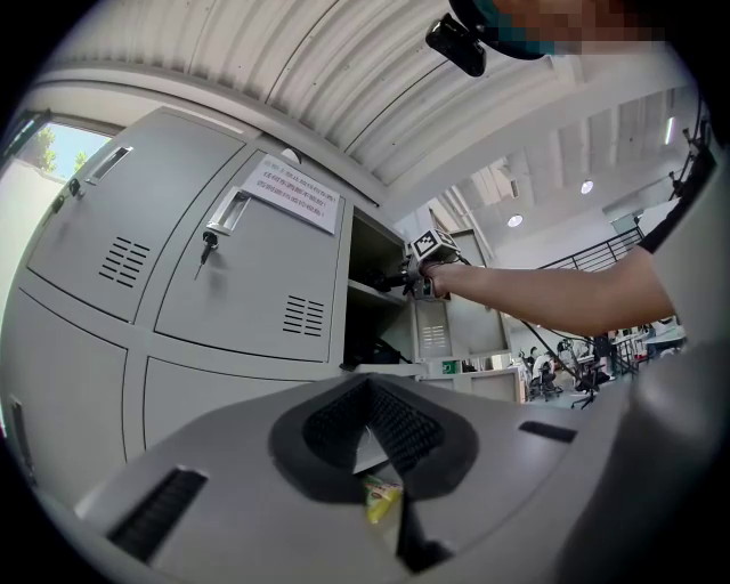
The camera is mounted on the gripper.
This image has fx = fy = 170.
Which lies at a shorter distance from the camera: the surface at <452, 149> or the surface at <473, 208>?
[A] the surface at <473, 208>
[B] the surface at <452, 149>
B
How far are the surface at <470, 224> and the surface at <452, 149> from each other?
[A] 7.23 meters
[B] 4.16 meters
B
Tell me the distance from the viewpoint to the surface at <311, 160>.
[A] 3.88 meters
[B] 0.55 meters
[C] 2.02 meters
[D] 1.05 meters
D
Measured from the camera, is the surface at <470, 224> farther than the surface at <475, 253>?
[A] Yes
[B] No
A
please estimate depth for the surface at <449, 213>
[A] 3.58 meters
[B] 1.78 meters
A
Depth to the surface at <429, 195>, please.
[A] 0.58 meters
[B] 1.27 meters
B
